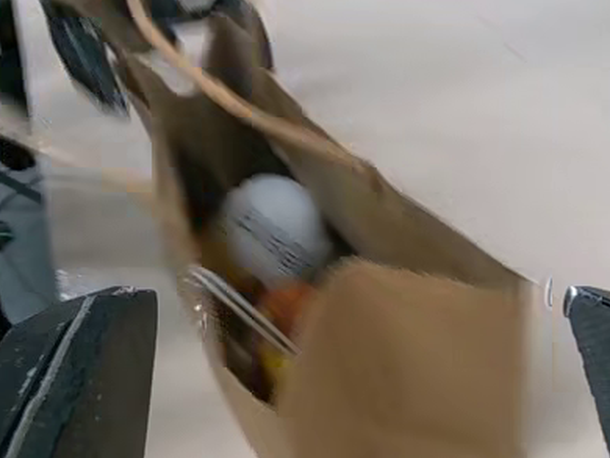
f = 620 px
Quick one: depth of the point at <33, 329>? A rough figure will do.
7 cm.

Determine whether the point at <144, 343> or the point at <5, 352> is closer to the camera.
The point at <5, 352>.

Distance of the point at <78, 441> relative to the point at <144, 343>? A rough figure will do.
3 cm.

